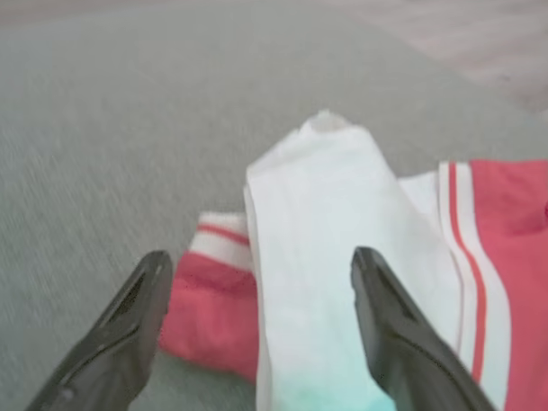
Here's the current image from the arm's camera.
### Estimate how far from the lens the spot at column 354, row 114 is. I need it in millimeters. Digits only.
297

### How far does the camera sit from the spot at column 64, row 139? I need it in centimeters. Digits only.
24.9

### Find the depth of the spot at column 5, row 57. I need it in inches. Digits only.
12.7

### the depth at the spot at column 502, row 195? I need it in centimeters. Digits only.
21.8

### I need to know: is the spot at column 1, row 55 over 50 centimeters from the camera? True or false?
False

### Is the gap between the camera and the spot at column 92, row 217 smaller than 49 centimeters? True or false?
True

